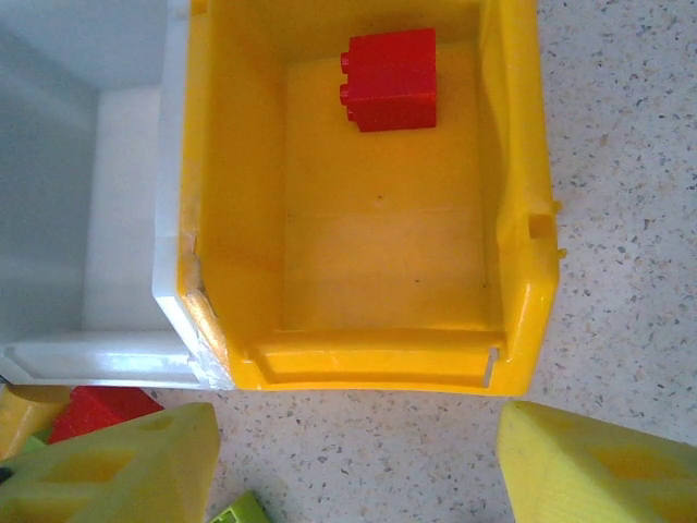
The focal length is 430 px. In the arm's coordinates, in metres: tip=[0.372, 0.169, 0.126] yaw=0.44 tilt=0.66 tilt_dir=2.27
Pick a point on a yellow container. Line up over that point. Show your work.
Yellow container: pixel (381, 365)
Spot straight below the gripper: (394, 386)
Offset right in the picture: about -0.005 m
Offset up in the picture: about 0.009 m
Picture right, in the arm's axes = (cos(yaw), sin(yaw)) = (cos(0.44), sin(0.44)) = (0.905, 0.426)
Picture up, in the arm's axes = (-sin(yaw), cos(yaw)) = (-0.426, 0.905)
Move = offset right * picture right + offset up * picture up = -0.005 * (0.905, 0.426) + 0.009 * (-0.426, 0.905) = (-0.008, 0.006) m
New position = tip + move = (0.372, 0.169) + (-0.008, 0.006) = (0.364, 0.175) m
Length of the move = sqrt((-0.008)^2 + 0.006^2) = 0.010 m
Lined up before moving (within 0.02 m)? 0.010 < 0.02, so yes
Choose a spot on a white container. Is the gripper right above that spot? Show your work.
White container: pixel (121, 218)
Spot straight below the gripper: (394, 386)
Offset right in the picture: about -0.157 m
Offset up in the picture: about 0.087 m
Picture right, in the arm's axes = (cos(yaw), sin(yaw)) = (cos(0.44), sin(0.44)) = (0.905, 0.426)
Picture up, in the arm's axes = (-sin(yaw), cos(yaw)) = (-0.426, 0.905)
Move = offset right * picture right + offset up * picture up = -0.157 * (0.905, 0.426) + 0.087 * (-0.426, 0.905) = (-0.179, 0.012) m
New position = tip + move = (0.372, 0.169) + (-0.179, 0.012) = (0.193, 0.181) m
Length of the move = sqrt((-0.179)^2 + 0.012^2) = 0.179 m
Lined up (within 0.02 m)? 0.179 >= 0.02, so no
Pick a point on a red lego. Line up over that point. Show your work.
Red lego: pixel (99, 409)
Spot straight below the gripper: (394, 386)
Offset right in the picture: about -0.140 m
Offset up in the picture: about -0.013 m
Picture right, in the arm's axes = (cos(yaw), sin(yaw)) = (cos(0.44), sin(0.44)) = (0.905, 0.426)
Picture up, in the arm's axes = (-sin(yaw), cos(yaw)) = (-0.426, 0.905)
Move = offset right * picture right + offset up * picture up = -0.140 * (0.905, 0.426) + (-0.013) * (-0.426, 0.905) = (-0.121, -0.071) m
New position = tip + move = (0.372, 0.169) + (-0.121, -0.071) = (0.251, 0.098) m
Length of the move = sqrt((-0.121)^2 + (-0.071)^2) = 0.140 m
Lined up before moving (within 0.02 m)? 0.140 >= 0.02, so no
